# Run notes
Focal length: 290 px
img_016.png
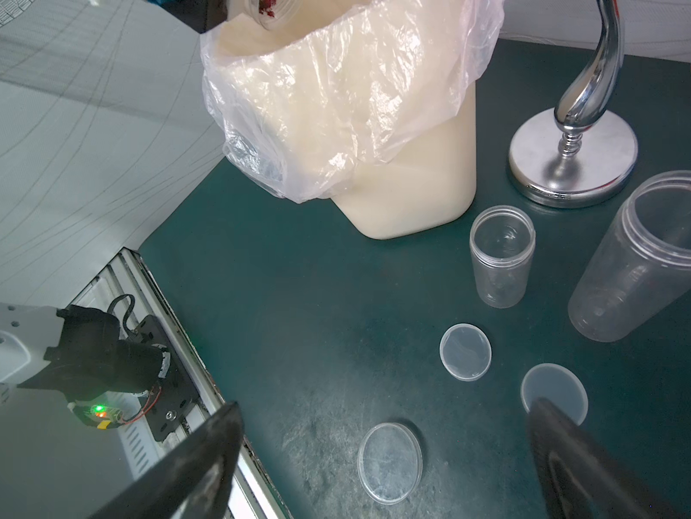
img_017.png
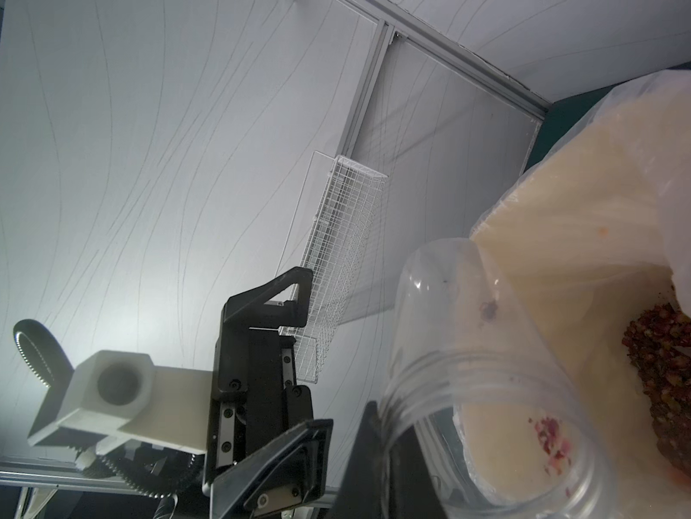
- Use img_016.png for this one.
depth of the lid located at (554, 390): 26.4 cm.
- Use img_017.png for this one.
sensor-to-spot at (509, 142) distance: 61.7 cm.
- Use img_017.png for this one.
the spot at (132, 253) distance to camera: 60.6 cm.
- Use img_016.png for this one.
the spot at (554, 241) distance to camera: 32.2 cm.
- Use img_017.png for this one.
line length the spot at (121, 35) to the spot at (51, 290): 43.6 cm.
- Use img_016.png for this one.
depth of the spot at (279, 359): 41.3 cm.
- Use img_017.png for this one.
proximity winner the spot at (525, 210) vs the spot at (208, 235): The spot at (525, 210).
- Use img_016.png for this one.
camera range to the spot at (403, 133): 21.0 cm.
